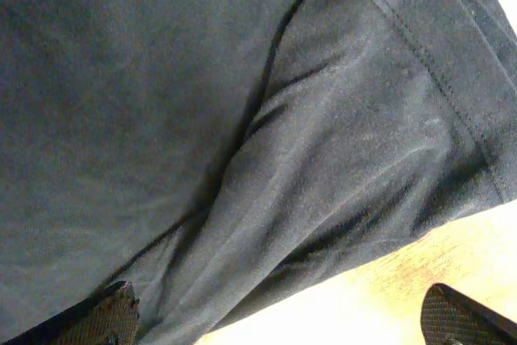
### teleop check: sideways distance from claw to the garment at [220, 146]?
0.034 meters to the left

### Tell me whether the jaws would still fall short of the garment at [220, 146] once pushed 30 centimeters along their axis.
no

